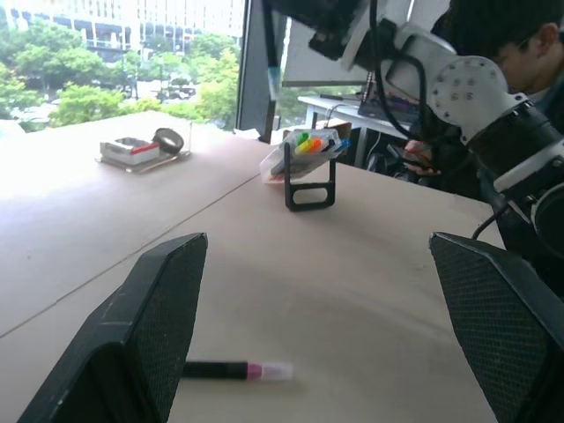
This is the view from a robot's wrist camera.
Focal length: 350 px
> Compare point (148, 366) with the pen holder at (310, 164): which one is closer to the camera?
point (148, 366)
